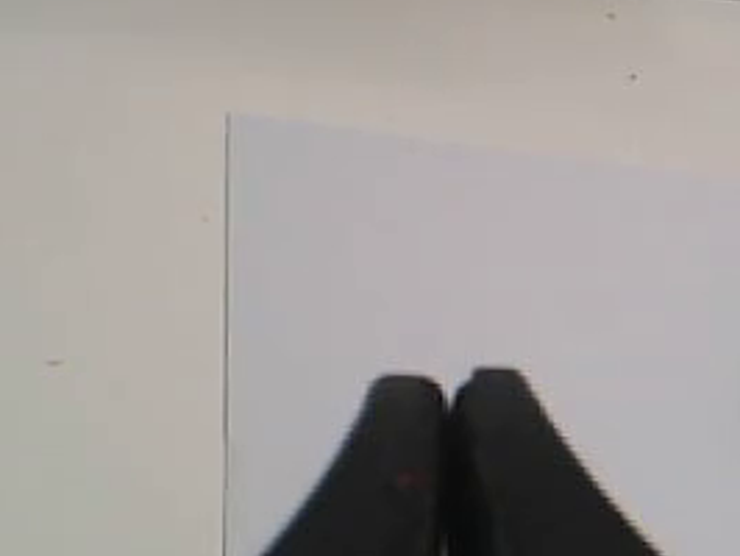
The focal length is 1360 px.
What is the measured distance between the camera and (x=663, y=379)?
0.500 meters

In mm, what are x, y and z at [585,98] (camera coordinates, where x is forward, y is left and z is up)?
(621, -99, 82)

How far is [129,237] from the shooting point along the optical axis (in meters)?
0.484

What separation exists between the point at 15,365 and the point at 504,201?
0.686 ft

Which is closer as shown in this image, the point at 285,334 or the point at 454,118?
the point at 285,334

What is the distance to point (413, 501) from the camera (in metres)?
0.093

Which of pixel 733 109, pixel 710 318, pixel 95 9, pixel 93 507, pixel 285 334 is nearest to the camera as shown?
pixel 93 507

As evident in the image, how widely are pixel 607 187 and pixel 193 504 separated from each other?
24.6cm

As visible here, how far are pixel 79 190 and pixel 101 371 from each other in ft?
0.276

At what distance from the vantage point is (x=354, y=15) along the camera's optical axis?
624 millimetres

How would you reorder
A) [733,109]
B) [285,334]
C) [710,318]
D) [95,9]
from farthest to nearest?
1. [733,109]
2. [95,9]
3. [710,318]
4. [285,334]

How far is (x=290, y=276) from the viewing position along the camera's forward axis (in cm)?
49.1

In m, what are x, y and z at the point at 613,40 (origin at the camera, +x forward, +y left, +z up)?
(0.666, -0.121, 0.118)

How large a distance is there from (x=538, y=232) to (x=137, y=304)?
167 millimetres

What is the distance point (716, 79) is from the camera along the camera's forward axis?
0.662 metres

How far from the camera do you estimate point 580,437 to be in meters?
0.470

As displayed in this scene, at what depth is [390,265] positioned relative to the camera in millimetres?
507

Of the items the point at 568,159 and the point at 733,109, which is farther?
the point at 733,109

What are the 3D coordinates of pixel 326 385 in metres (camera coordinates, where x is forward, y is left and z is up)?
(0.458, 0.014, -0.035)

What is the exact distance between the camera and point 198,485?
0.419 m

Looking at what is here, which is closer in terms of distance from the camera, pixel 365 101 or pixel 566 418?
pixel 566 418

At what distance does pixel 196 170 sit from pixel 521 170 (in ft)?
0.456

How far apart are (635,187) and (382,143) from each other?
0.369 feet
